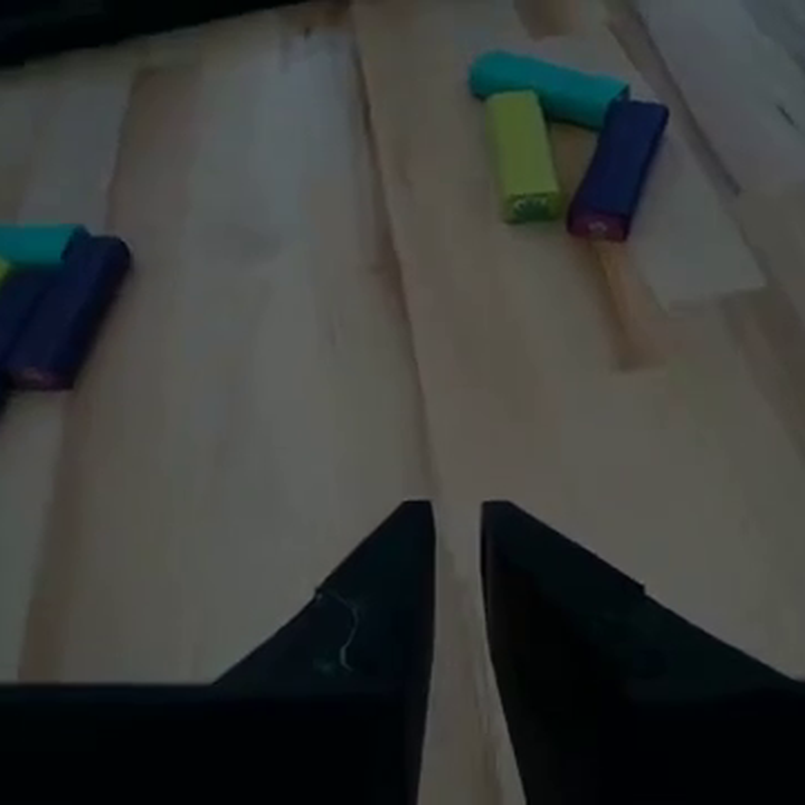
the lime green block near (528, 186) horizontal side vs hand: right
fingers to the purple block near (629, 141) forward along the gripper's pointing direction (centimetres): 22.8
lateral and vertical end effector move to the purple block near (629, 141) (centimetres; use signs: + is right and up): 9.0, 5.3
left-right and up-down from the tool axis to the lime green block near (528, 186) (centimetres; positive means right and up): 4.6, 3.6
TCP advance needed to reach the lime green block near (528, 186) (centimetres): 21.4
